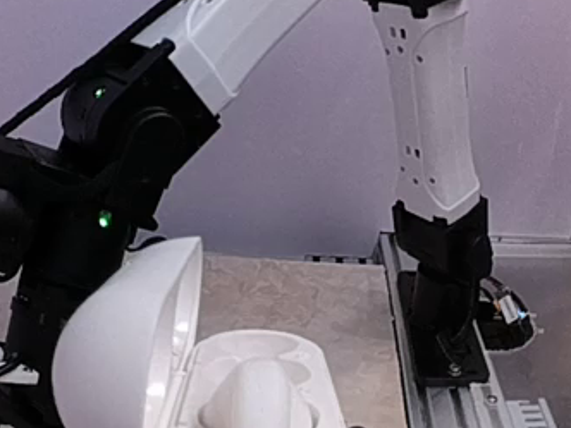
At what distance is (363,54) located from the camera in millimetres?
725

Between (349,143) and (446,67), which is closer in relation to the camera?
(446,67)

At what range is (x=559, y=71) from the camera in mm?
709

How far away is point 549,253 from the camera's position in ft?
2.500

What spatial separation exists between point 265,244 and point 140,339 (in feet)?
2.475

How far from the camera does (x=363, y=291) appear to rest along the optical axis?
2.242ft

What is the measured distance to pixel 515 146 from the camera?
0.753 metres

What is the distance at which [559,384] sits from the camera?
521 millimetres

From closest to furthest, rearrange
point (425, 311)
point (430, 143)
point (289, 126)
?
point (430, 143)
point (425, 311)
point (289, 126)

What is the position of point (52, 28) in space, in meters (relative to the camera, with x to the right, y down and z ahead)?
(-0.302, -0.238, 0.723)

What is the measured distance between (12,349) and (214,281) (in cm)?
39.1

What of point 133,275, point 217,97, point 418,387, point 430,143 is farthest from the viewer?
point 418,387

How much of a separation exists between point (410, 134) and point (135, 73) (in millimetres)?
258

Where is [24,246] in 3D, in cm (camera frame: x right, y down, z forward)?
(-13.4, 1.9, 29.4)

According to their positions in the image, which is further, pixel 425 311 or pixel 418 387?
pixel 425 311

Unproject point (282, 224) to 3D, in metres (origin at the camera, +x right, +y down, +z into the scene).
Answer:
(-0.003, 0.014, 0.820)

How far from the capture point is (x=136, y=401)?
0.073m

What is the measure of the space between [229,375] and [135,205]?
0.827 feet

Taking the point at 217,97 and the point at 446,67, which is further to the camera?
the point at 446,67

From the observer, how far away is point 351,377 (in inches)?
21.32

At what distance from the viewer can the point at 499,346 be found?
580 mm

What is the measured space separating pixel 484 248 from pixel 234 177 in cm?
36.7

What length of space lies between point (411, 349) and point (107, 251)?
35.3cm
